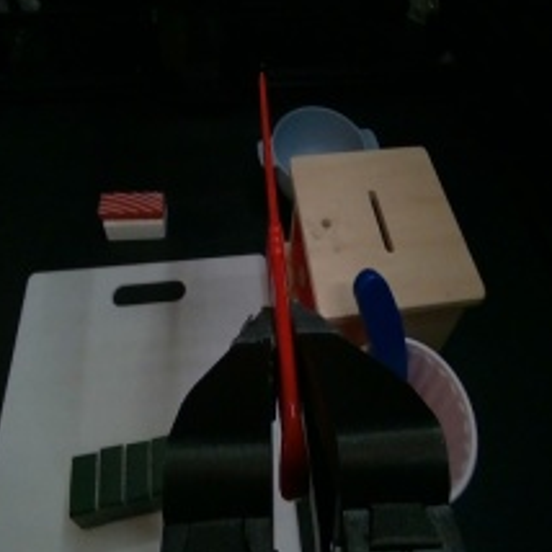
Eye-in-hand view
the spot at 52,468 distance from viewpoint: 352 mm
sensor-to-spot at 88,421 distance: 374 mm
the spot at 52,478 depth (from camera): 348 mm
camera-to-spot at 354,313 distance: 326 mm
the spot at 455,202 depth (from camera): 561 mm
